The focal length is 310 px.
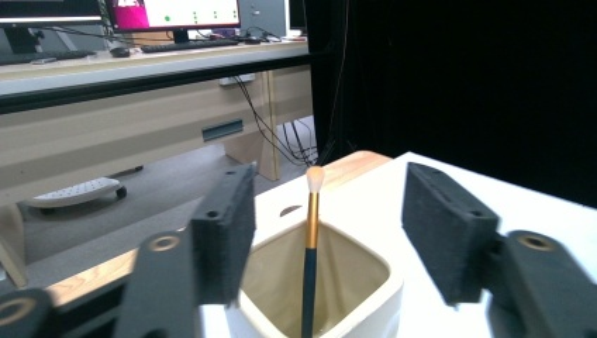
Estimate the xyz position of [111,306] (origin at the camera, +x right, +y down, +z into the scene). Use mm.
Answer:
(-38, 28, 61)

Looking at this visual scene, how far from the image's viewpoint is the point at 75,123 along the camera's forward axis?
1071 mm

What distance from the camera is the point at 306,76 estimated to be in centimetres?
161.2

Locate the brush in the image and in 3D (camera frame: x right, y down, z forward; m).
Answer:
[311, 233], at (0.008, 0.040, 0.193)

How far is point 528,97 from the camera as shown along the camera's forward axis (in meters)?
0.853

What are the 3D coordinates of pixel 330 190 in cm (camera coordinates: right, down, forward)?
(4.8, 3.4, 47.6)

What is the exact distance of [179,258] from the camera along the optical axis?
0.198ft

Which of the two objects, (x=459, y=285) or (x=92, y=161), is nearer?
(x=459, y=285)

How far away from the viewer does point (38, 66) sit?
1.020m

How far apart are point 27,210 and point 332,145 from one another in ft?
5.393

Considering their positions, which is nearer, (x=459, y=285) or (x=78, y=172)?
(x=459, y=285)

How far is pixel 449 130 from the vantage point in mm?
1068

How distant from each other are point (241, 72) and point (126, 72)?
376 millimetres

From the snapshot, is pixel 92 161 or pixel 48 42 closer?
pixel 92 161

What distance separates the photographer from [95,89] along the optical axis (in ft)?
2.704

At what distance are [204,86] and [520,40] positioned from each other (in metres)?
1.111

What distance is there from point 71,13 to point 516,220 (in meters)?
1.648

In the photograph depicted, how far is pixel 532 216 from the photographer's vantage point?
365 millimetres

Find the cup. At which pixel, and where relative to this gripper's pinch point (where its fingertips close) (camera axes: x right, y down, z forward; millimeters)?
(380, 289), offset (30, 51, 35)
